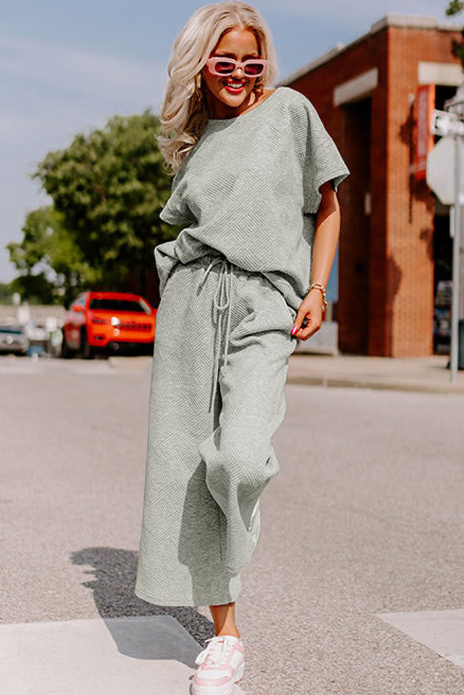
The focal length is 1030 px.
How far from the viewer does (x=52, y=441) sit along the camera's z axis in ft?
29.8

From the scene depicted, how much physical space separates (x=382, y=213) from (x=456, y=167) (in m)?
10.6

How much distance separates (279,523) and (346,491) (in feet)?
3.79

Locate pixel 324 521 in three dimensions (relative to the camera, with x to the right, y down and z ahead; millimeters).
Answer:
(506, 953, 5602)

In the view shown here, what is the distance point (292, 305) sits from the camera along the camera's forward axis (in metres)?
2.93

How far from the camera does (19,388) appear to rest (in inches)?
611

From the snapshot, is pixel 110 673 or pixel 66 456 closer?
pixel 110 673

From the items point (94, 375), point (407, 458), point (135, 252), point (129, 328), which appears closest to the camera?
point (407, 458)

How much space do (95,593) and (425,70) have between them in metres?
24.3

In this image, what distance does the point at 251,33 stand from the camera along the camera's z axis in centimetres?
296

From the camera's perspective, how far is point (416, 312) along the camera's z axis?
26281 mm

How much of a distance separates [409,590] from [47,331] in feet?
159

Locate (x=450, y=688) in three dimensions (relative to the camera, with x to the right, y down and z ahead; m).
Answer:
(0.62, 0.96, 2.90)

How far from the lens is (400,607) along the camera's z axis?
151 inches

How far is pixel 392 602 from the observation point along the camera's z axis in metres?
3.91

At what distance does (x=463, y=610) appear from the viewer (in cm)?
376

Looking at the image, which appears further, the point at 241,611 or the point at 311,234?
the point at 241,611

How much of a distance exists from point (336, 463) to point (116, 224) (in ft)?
90.3

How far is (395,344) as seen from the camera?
2603 cm

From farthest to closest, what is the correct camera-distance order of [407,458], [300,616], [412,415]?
1. [412,415]
2. [407,458]
3. [300,616]

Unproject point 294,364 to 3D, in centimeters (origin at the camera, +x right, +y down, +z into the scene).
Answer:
(128, 35, 2103)

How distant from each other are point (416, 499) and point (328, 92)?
25437 millimetres

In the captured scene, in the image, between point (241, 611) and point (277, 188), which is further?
point (241, 611)
